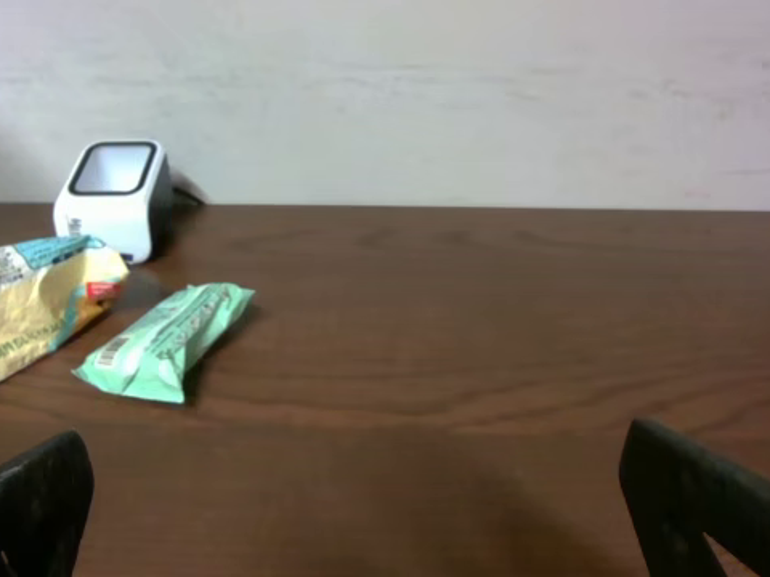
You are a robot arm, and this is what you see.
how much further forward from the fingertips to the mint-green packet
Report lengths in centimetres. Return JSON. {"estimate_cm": 20.4}
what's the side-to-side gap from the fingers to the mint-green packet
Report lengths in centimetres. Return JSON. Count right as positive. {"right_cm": -13.2}
